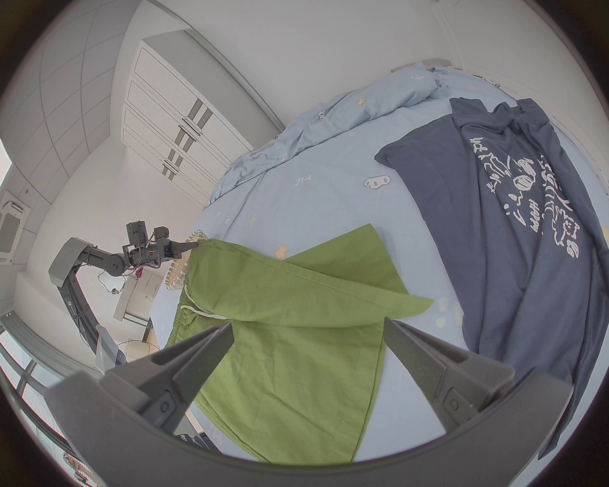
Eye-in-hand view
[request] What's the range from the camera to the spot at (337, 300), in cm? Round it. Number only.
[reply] 18
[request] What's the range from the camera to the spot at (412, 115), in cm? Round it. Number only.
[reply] 33
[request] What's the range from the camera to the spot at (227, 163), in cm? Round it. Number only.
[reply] 144
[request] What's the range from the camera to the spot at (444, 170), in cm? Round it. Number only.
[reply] 20
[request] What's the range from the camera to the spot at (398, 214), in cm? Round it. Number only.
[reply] 23
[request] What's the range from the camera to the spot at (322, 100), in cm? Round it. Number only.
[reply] 117
